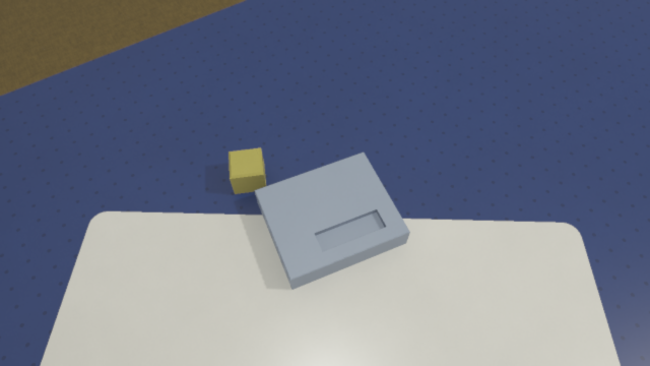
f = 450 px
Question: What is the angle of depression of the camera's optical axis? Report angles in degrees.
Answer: 58 deg

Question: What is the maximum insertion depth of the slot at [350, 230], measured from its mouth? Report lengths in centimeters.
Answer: 0.4 cm

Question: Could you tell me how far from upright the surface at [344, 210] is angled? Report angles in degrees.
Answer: 90 deg

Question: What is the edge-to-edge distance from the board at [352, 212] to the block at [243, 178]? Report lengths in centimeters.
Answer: 0.7 cm

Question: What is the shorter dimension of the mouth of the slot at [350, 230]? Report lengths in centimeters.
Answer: 1.3 cm

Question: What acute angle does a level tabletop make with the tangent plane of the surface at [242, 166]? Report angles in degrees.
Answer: 0 deg

